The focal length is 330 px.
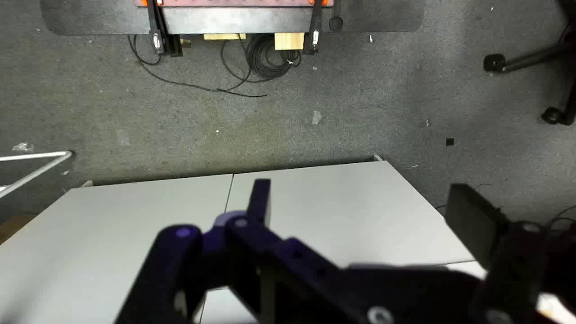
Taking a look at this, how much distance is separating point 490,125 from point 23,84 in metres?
1.970

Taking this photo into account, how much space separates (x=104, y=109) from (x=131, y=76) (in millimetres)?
180

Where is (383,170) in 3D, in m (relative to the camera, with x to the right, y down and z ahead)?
(0.363, 0.032, 1.284)

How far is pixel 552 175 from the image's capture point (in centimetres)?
167.2

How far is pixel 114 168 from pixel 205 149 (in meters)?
0.400

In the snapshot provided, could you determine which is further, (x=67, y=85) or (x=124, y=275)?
(x=67, y=85)

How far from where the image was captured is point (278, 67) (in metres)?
1.316

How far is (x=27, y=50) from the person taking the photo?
1222 mm

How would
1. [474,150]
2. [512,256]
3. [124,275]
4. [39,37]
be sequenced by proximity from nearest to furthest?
1. [512,256]
2. [124,275]
3. [39,37]
4. [474,150]

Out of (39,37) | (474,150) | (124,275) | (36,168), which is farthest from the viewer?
(474,150)

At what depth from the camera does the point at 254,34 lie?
1.266m

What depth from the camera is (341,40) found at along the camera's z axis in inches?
51.90

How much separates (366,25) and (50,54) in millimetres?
1155

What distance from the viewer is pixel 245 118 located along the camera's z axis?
1.395 metres

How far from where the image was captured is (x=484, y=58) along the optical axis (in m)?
1.411

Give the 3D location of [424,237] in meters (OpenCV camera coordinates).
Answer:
(0.334, 0.186, 0.821)

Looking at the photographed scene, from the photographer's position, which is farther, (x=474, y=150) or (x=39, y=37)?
(x=474, y=150)

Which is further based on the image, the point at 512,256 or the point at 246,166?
the point at 246,166

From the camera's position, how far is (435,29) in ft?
4.401

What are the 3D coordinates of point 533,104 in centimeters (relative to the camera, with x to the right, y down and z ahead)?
(112.0, -26.9, 152.0)

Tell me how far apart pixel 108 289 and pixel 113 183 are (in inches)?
32.12

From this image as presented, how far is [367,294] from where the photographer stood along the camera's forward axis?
0.075m

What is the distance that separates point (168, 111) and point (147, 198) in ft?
1.252
